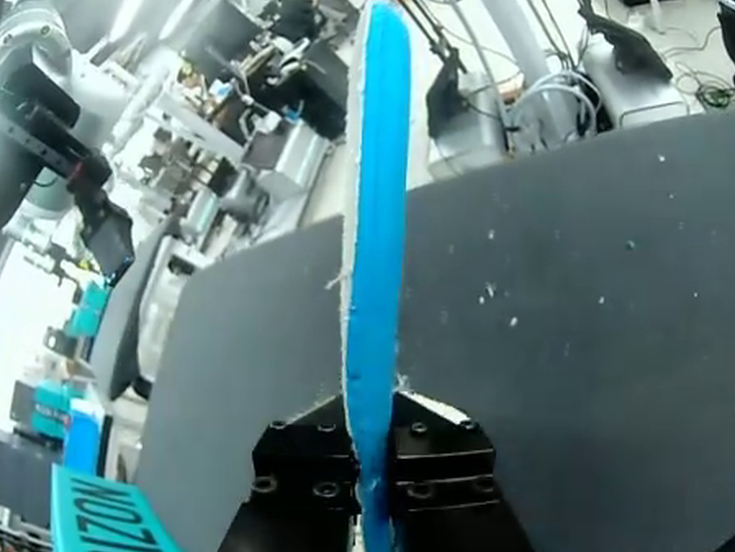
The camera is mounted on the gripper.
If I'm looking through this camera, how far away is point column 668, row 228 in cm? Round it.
13 centimetres
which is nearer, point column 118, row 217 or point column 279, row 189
point column 118, row 217
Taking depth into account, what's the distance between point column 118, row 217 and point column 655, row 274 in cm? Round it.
28 centimetres
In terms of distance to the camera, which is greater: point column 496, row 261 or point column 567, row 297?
point column 496, row 261
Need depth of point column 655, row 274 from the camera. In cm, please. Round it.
13 centimetres
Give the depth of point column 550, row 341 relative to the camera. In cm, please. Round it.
15 centimetres
